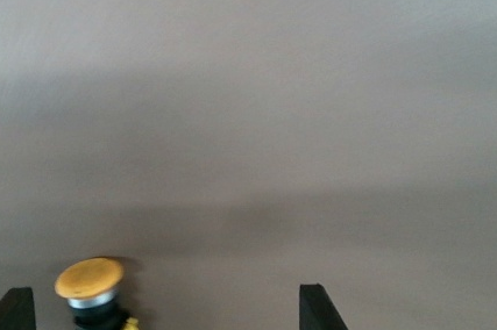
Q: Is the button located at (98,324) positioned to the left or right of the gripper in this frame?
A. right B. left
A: B
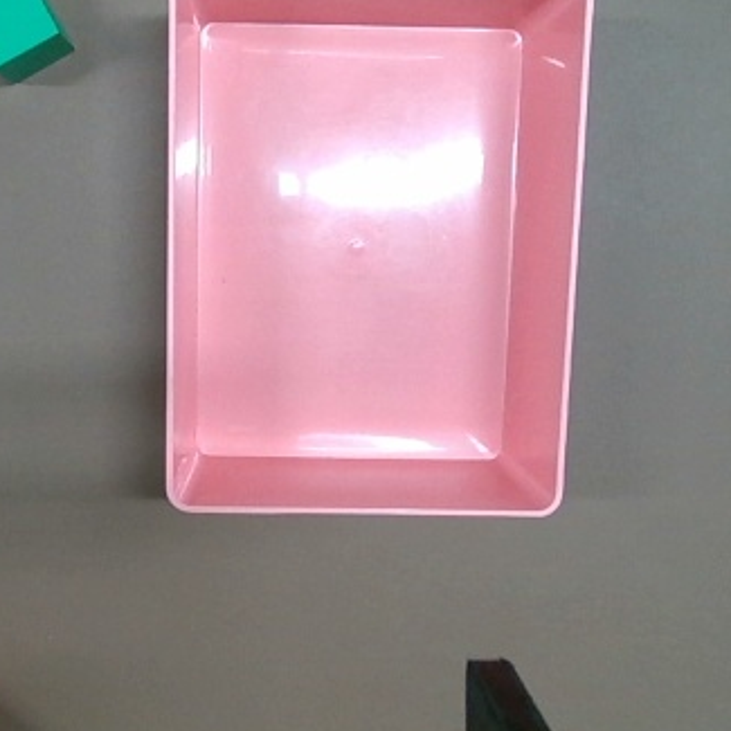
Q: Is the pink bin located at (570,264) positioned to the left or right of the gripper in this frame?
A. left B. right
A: B
